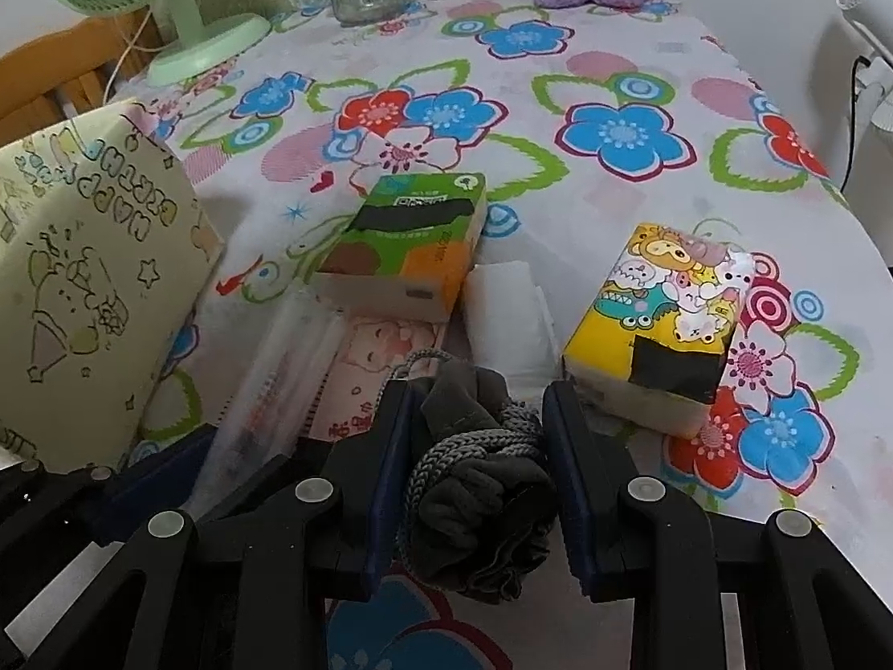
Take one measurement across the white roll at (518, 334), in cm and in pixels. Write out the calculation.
Actual span ≈ 3.0 cm
Opposite edges: (470, 343), (553, 328)
Apparent span = √((553 − 470)² + (343 − 328)²) = 84 px
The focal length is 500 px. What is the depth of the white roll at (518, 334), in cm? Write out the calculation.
Distance = focal length × actual span / apparent span = 500 × 3.0 / 84 = 17.9 cm
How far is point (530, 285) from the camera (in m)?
0.186
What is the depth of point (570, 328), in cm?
18.6
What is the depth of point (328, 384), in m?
0.170
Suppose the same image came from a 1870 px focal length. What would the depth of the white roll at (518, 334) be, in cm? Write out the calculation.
Distance = focal length × actual span / apparent span = 1870 × 3.0 / 84 = 66.8 cm
